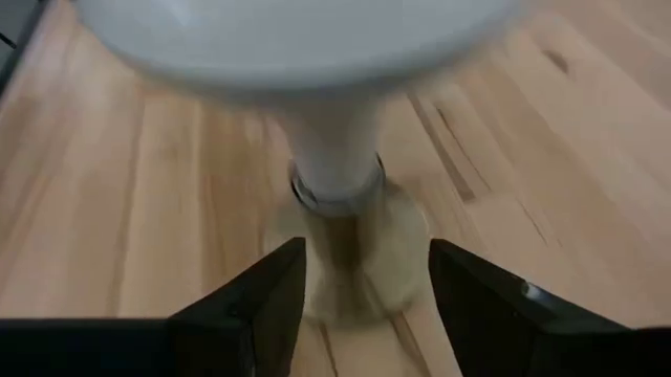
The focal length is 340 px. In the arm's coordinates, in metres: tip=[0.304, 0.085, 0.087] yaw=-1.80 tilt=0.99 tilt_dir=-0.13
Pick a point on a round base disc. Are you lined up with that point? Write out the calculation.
Round base disc: pixel (358, 294)
Where the gripper would land if lowered vertically: (380, 323)
Error right in the image ≈ -0.012 m
Error up in the image ≈ 0.016 m
Image right, in the arm's axes = (cos(yaw), sin(yaw)) = (cos(-1.80), sin(-1.80)) = (-0.227, -0.974)
Image up, in the arm's axes = (-sin(yaw), cos(yaw)) = (0.974, -0.227)
Move = error right · image right + error up · image up = -0.012 · (-0.227, -0.974) + 0.016 · (0.974, -0.227) = (0.018, 0.008) m
New position = tip + move = (0.304, 0.085) + (0.018, 0.008) = (0.322, 0.093) m
Length of the move = √(0.018² + 0.008²) = 0.01970 m
Lined up (within 0.02 m)? 0.01970 < 0.02, so yes
